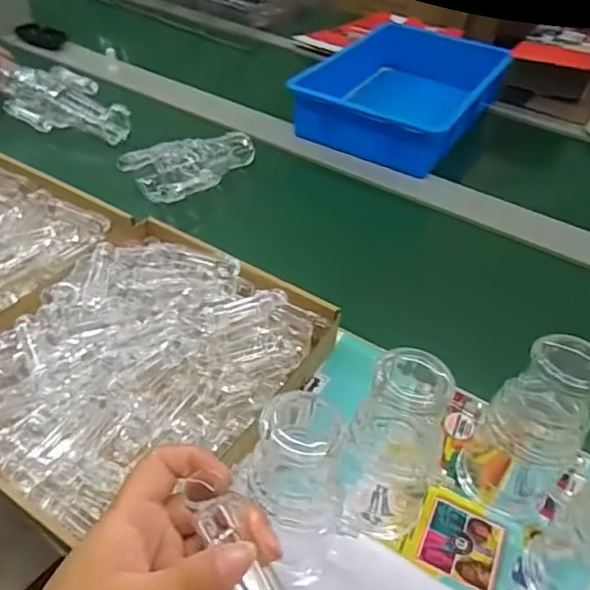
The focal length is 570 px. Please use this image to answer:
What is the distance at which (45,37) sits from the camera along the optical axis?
121.3cm

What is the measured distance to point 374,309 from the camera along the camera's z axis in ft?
3.463

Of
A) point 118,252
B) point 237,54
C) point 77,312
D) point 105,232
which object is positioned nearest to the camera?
point 77,312

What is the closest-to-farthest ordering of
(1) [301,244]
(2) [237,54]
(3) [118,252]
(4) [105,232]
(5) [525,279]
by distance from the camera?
(3) [118,252], (4) [105,232], (5) [525,279], (1) [301,244], (2) [237,54]

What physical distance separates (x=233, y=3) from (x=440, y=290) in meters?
0.832

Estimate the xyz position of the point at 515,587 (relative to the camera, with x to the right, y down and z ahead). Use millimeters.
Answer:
(175, 233, 451)

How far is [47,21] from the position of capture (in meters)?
1.551

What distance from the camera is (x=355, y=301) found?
3.488ft

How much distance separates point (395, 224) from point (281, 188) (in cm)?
21.3

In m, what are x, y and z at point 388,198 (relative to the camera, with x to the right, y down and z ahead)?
(0.166, -0.171, 0.998)

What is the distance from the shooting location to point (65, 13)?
154.5cm

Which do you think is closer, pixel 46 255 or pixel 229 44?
pixel 46 255

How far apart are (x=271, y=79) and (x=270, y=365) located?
3.243ft

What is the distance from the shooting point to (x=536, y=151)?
46.54 inches

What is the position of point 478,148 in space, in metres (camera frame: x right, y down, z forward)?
(0.405, -0.323, 1.253)

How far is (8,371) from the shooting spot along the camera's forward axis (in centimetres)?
52.8

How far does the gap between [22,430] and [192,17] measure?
120.6 cm

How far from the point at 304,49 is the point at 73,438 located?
3.613 feet

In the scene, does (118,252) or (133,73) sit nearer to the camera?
(118,252)

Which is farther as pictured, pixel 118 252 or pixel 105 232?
pixel 105 232

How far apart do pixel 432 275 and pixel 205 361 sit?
1.866 feet

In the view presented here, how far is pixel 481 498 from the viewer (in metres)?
0.514

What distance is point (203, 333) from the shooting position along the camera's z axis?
570mm
